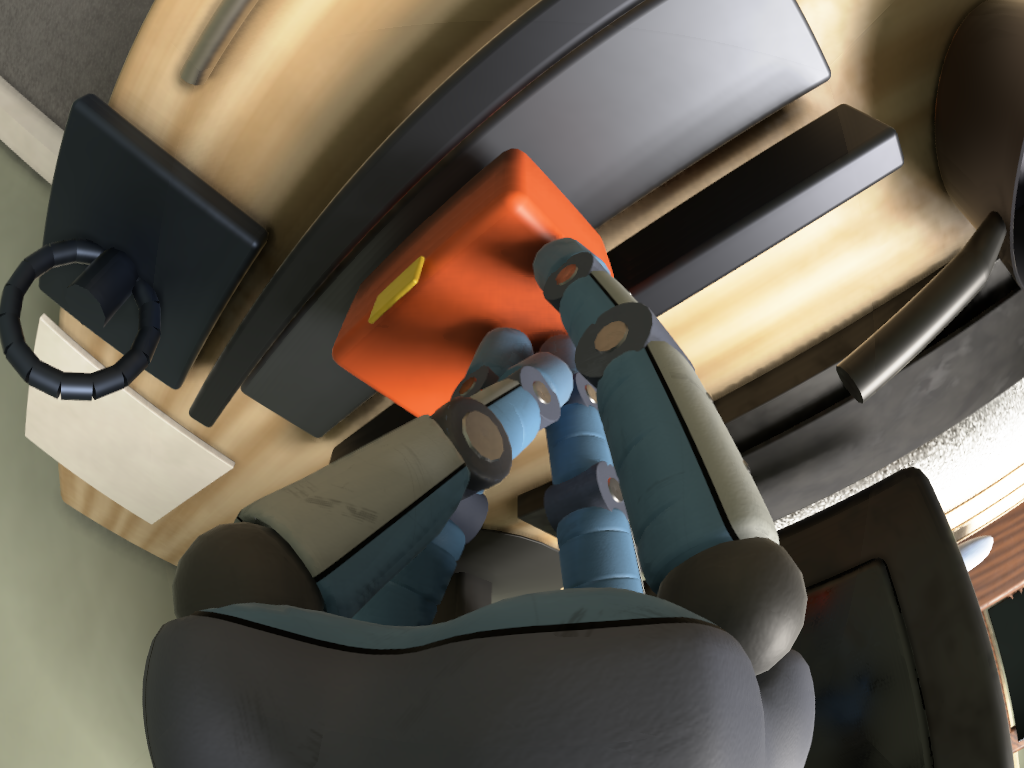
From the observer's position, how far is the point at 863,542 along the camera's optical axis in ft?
0.849

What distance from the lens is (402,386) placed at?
17.9cm

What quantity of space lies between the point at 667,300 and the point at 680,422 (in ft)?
0.470

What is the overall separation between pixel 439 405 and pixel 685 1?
19.6cm

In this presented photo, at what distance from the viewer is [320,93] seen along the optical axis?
0.179 meters

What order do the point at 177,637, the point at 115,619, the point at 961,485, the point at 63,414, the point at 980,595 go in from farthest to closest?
the point at 980,595, the point at 115,619, the point at 961,485, the point at 63,414, the point at 177,637

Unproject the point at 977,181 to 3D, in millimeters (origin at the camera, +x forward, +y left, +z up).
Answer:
(139, -248, 108)

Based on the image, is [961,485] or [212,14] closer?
[212,14]

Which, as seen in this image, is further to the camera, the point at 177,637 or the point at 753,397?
the point at 753,397

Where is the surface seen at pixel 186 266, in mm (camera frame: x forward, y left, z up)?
(223, 195, 70)

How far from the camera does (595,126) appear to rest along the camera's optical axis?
0.173m

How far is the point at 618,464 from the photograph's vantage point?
68mm

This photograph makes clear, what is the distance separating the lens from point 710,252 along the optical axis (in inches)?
6.79

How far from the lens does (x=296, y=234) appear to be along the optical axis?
236 mm

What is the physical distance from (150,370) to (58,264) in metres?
0.121

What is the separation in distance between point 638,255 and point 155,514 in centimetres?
69.4

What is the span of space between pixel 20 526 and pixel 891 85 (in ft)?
4.107

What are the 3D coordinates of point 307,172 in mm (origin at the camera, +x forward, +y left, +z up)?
(209, 107, 111)

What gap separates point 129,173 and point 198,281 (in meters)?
0.081

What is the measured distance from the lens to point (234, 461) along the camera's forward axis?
40.6cm

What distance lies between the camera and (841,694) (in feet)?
0.670

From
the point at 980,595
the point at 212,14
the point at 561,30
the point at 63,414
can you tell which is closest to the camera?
the point at 561,30

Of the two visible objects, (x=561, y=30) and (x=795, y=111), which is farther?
(x=795, y=111)
